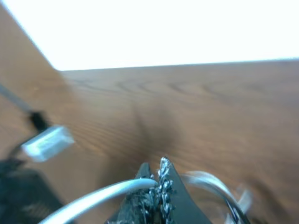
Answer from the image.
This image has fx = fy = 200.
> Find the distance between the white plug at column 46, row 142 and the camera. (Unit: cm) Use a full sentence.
In this image, the depth of the white plug at column 46, row 142 is roughly 21.8 cm.
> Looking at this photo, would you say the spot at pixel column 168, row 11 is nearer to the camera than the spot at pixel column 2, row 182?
No.
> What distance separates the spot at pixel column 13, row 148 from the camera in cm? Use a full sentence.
The z-distance from the camera to the spot at pixel column 13, row 148 is 61.4 cm.
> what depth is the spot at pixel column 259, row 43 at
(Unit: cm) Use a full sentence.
The spot at pixel column 259, row 43 appears at a camera distance of 45.4 cm.
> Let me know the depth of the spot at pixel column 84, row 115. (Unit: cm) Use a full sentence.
The spot at pixel column 84, row 115 lies at roughly 60.2 cm from the camera.
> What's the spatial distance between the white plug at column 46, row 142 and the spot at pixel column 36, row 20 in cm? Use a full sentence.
A string stretched from the white plug at column 46, row 142 to the spot at pixel column 36, row 20 would measure 77.8 cm.
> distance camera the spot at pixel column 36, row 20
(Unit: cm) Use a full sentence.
The spot at pixel column 36, row 20 appears at a camera distance of 79.7 cm.
